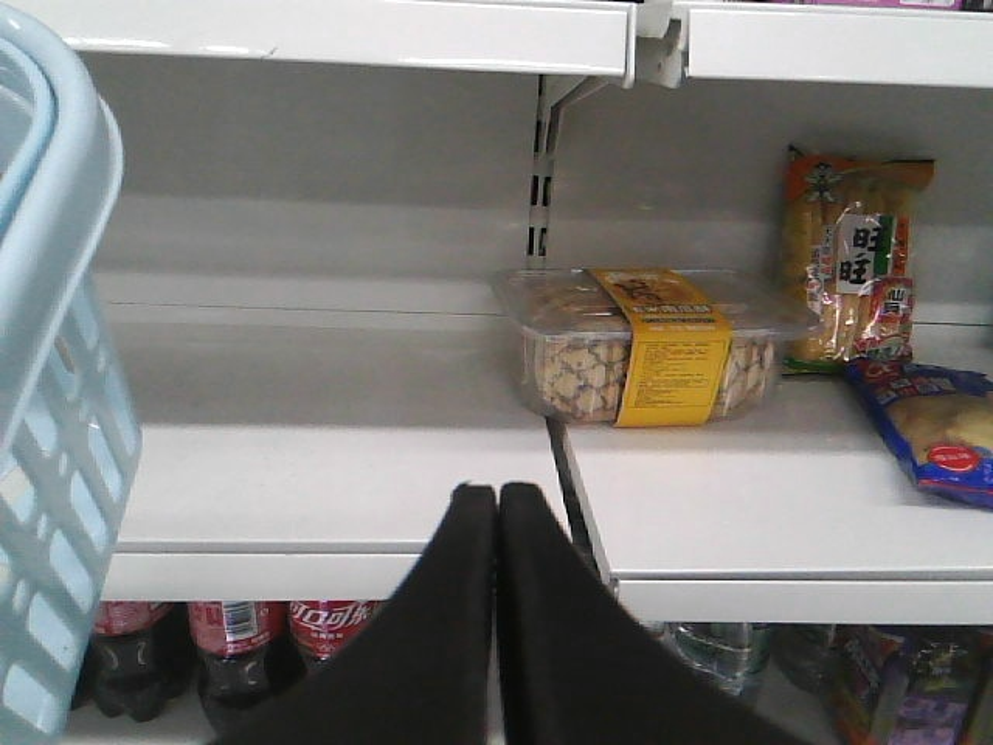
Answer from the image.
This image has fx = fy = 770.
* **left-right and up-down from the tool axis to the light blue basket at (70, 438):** 11.4 centimetres to the left and 2.5 centimetres down.
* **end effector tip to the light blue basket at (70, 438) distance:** 14.3 centimetres.
